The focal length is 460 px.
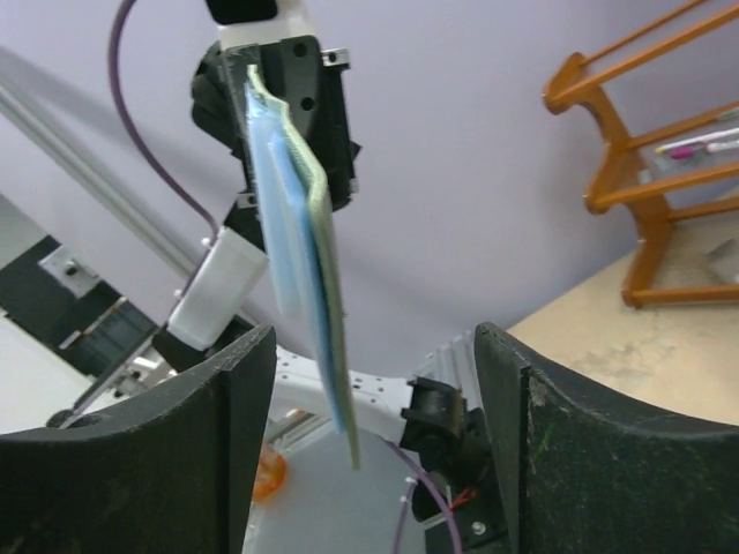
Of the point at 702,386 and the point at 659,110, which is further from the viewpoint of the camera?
the point at 659,110

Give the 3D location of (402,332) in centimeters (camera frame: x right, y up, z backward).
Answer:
(4.7, -9.3, -84.8)

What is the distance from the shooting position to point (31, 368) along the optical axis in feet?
8.609

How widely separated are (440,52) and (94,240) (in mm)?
823

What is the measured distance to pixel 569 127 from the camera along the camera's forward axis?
0.671 meters

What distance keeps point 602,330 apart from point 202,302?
20.75 inches

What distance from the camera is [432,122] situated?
677 mm

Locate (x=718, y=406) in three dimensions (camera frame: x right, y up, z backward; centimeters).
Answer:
(34.6, -12.5, -45.3)

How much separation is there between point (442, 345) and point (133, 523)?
2.666 feet

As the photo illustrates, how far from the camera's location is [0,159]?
928 millimetres

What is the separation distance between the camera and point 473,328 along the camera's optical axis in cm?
83.7

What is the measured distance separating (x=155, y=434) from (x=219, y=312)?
0.436 m

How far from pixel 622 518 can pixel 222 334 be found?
1.677 ft

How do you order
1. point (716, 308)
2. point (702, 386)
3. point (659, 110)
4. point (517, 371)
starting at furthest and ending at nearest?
point (659, 110) → point (716, 308) → point (702, 386) → point (517, 371)

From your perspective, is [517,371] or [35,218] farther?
[35,218]

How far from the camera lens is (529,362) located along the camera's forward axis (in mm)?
105

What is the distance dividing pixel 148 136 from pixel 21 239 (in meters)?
2.687

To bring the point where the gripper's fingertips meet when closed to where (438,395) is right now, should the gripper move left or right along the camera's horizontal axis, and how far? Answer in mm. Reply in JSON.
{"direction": "right", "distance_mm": 75}

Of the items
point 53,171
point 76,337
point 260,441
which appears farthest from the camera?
point 76,337

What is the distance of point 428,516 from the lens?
0.585m

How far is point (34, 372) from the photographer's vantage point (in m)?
2.617

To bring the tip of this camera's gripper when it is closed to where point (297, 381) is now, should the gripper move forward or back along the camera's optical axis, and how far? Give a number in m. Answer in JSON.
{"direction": "forward", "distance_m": 0.353}

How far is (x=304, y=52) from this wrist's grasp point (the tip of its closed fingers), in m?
0.189

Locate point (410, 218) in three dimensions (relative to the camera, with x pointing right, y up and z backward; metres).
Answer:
(0.055, 0.106, -0.746)

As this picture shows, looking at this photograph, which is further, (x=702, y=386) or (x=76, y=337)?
(x=76, y=337)

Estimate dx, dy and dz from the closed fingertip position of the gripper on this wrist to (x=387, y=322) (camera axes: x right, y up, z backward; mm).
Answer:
(20, -57, -689)

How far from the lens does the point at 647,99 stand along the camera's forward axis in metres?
0.642
